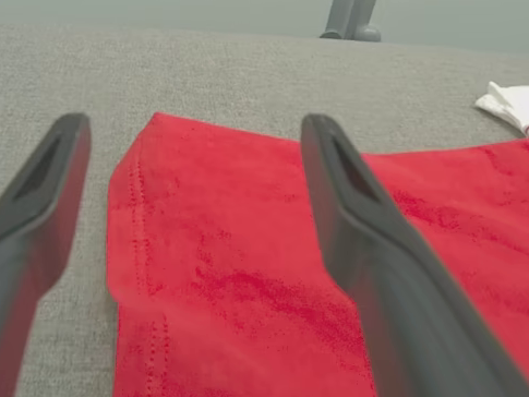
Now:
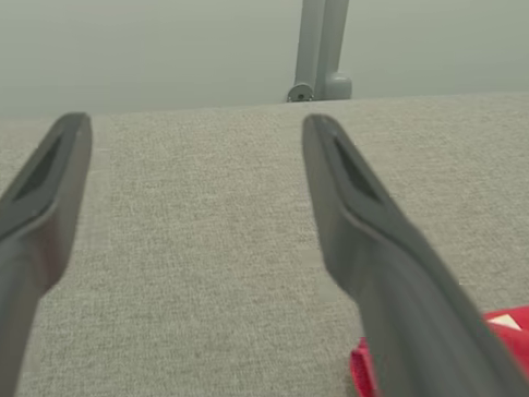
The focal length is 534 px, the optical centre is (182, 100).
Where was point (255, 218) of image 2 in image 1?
[291, 122]
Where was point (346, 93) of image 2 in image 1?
[375, 39]
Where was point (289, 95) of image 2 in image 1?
[322, 36]
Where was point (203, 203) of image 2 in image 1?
[246, 105]
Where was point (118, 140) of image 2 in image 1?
[169, 47]
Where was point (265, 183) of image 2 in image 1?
[301, 97]
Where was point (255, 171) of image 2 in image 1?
[293, 86]
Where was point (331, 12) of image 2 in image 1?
out of view
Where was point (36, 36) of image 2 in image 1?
out of view
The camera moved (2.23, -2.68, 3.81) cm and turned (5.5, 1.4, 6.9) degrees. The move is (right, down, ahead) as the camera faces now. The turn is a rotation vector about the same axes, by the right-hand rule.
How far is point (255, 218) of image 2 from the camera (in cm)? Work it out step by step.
Match in image 1: (291, 122)
Lens distortion: small
Without the rotation = (291, 122) rotated by (-5.5, -1.4, -6.9) degrees = (283, 161)
Shift in y = 161 − 218 = -57 px
Pixels from centre = 161 − 100 = 61 px
Depth = (focal length × move down − pixels from centre × move ahead) ÷ shift = (534 × (-2.68) − 61 × 3.81) ÷ (-57) = (-1431.12 − 232.41) ÷ (-57) = -1663.53 ÷ (-57) = 29.2 cm
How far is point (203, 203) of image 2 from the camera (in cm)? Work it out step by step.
Match in image 1: (246, 105)
Lens distortion: small
Without the rotation = (246, 105) rotated by (-5.5, -1.4, -6.9) degrees = (236, 149)
Shift in y = 149 − 203 = -54 px
Pixels from centre = 149 − 100 = 49 px
Depth = (focal length × move down − pixels from centre × move ahead) ÷ shift = (534 × (-2.68) − 49 × 3.81) ÷ (-54) = (-1431.12 − 186.69) ÷ (-54) = -1617.81 ÷ (-54) = 30.0 cm
